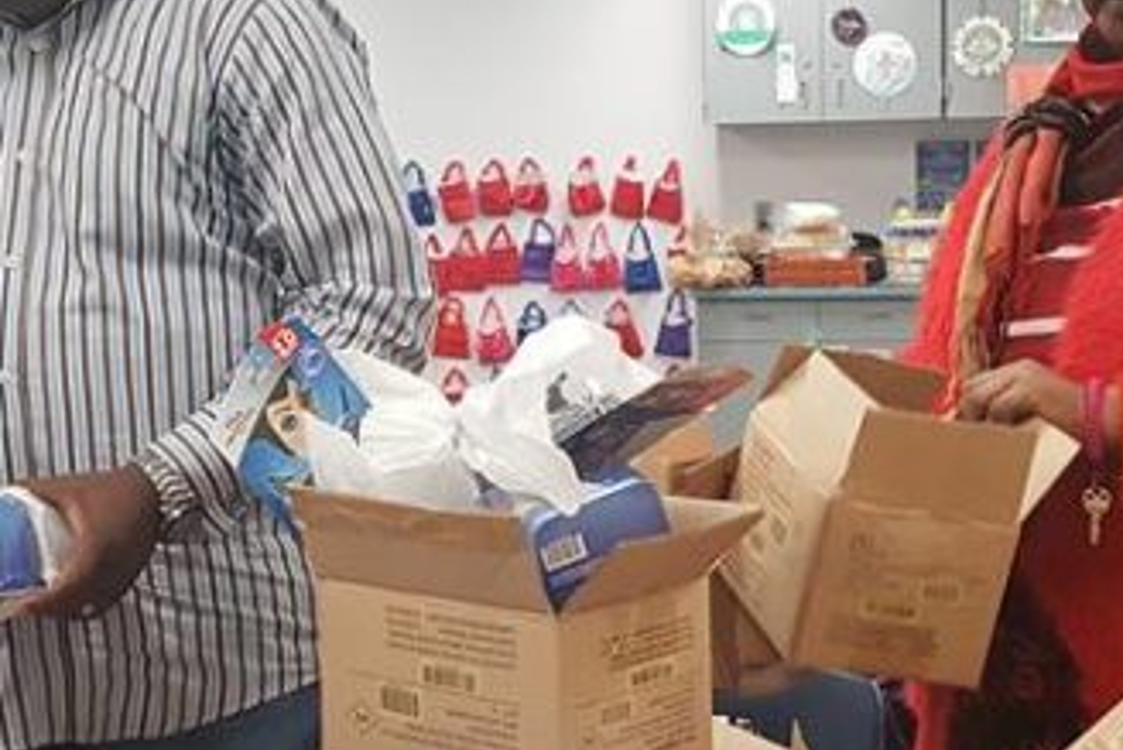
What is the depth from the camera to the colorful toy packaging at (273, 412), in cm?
135.0
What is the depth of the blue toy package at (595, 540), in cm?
122.9
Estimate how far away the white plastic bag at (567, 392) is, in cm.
127.5
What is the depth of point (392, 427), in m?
1.269
